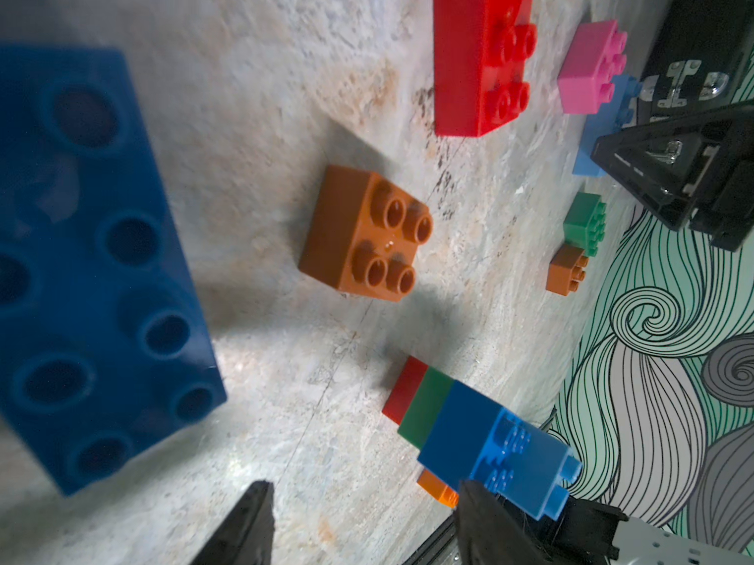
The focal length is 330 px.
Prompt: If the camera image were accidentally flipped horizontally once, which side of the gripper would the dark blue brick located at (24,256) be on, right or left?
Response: Right

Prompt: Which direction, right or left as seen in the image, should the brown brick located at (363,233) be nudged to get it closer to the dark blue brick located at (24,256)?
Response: Left

